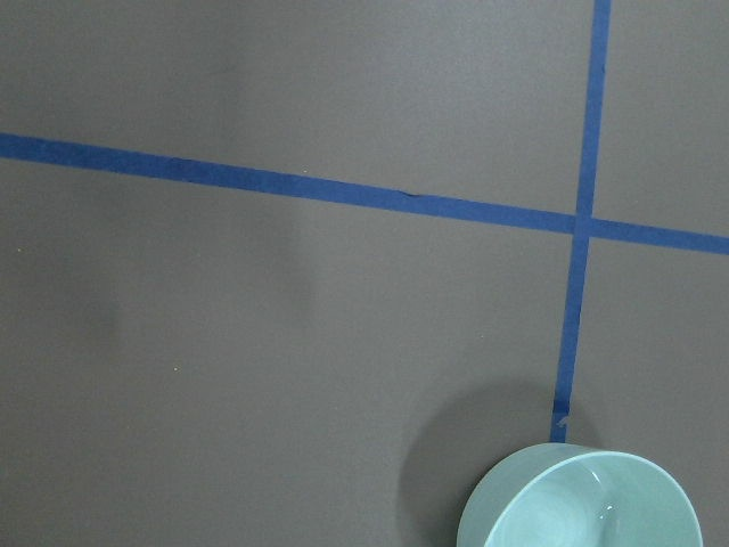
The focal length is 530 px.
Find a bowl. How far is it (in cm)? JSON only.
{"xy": [555, 495], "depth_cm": 27.9}
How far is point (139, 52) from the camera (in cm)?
23.0
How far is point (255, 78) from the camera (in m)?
0.24
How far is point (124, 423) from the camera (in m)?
0.24
